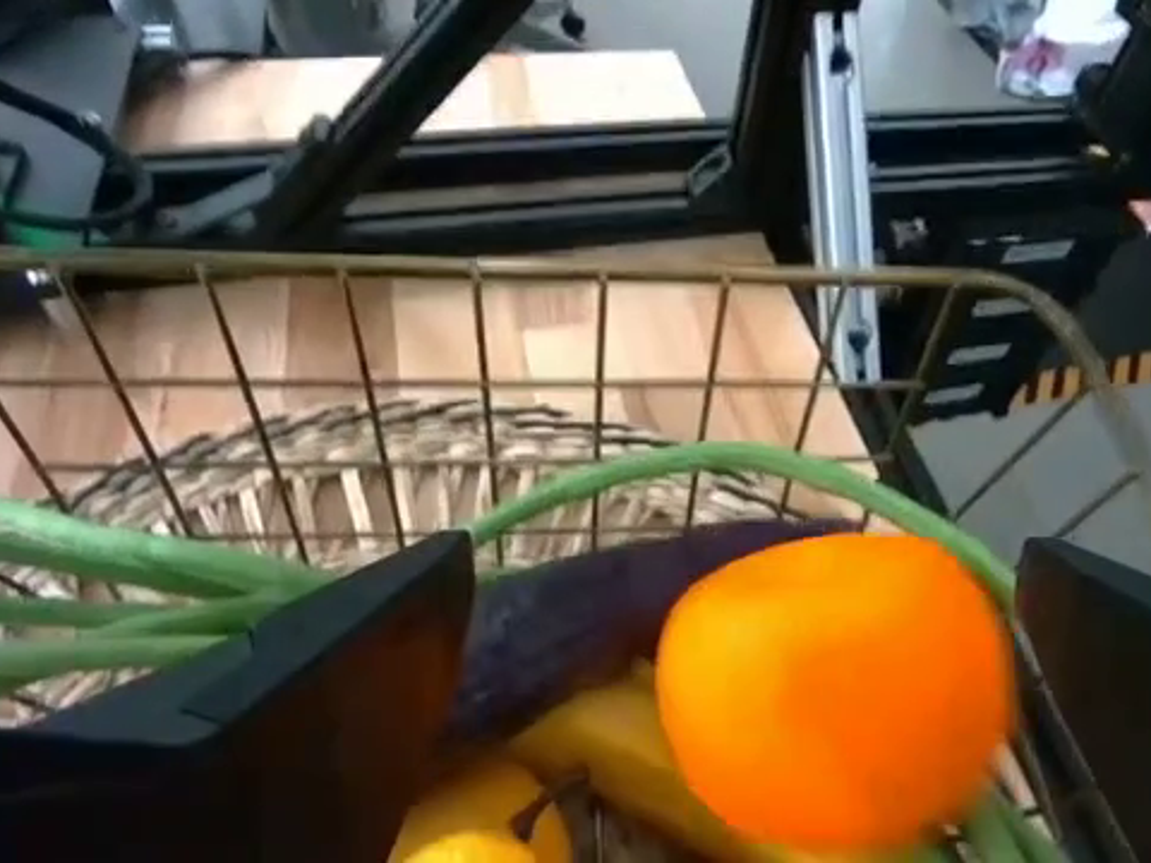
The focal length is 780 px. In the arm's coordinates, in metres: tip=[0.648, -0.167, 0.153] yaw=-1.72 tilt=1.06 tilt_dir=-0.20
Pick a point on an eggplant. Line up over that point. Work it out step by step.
Eggplant: at (562, 646)
Going straight down, the gripper lands at: (730, 686)
Error right in the image ≈ -0.034 m
Error up in the image ≈ 0.022 m
Image right, in the arm's axes = (cos(yaw), sin(yaw)) = (cos(-1.72), sin(-1.72)) = (-0.149, -0.989)
Image up, in the arm's axes = (-sin(yaw), cos(yaw)) = (0.989, -0.149)
Move = error right × image right + error up × image up = -0.034 × (-0.149, -0.989) + 0.022 × (0.989, -0.149) = (0.027, 0.030) m
Target = tip + move = (0.648, -0.167) + (0.027, 0.030) = (0.675, -0.137) m
Length of the move = √(0.027² + 0.030²) = 0.040 m
Lined up before moving (within 0.02 m)? 0.040 ≥ 0.02, so no
